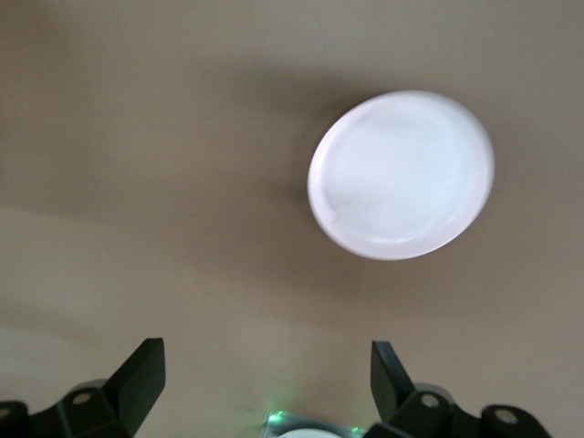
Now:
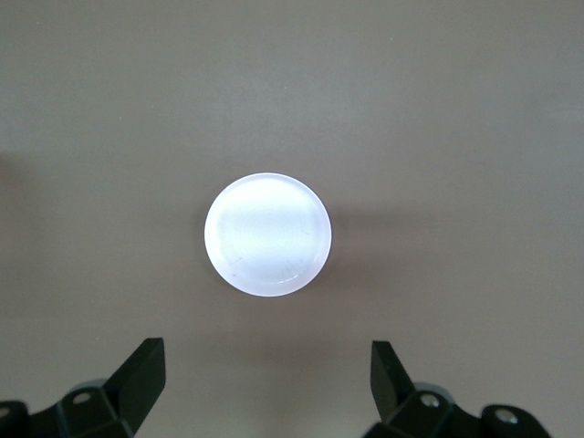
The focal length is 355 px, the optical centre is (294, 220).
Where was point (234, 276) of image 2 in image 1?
[333, 223]
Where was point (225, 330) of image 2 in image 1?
[306, 280]
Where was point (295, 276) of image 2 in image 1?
[411, 237]
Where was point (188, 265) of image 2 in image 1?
[277, 198]
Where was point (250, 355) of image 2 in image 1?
[329, 310]
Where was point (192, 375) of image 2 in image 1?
[258, 316]
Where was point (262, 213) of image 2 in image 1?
[393, 149]
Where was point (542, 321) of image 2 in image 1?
out of view
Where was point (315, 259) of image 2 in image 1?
[446, 224]
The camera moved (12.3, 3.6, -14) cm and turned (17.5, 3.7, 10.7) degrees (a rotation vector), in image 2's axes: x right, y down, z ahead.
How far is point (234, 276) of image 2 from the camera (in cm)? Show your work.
Match in image 1: (333, 223)
Lens distortion: small
With the camera's turn undone = (333, 223) rotated by (-17.5, -3.7, -10.7) degrees = (322, 329)
Shift in x = 322 − 234 = 88 px
Pixels from centre = 322 − 294 = 28 px
Depth = (focal length × move right − pixels from centre × move ahead) ÷ shift = (355 × 12.3 − 28 × (-14)) ÷ 88 = (4366.5 − (-392)) ÷ 88 = 4758.5 ÷ 88 = 54.1 cm
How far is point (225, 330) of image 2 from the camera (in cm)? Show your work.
Match in image 1: (306, 280)
Lens distortion: small
With the camera's turn undone = (306, 280) rotated by (-17.5, -3.7, -10.7) degrees = (306, 399)
Shift in x = 306 − 225 = 81 px
Pixels from centre = 306 − 294 = 12 px
Depth = (focal length × move right − pixels from centre × move ahead) ÷ shift = (355 × 12.3 − 12 × (-14)) ÷ 81 = (4366.5 − (-168)) ÷ 81 = 4534.5 ÷ 81 = 56.0 cm
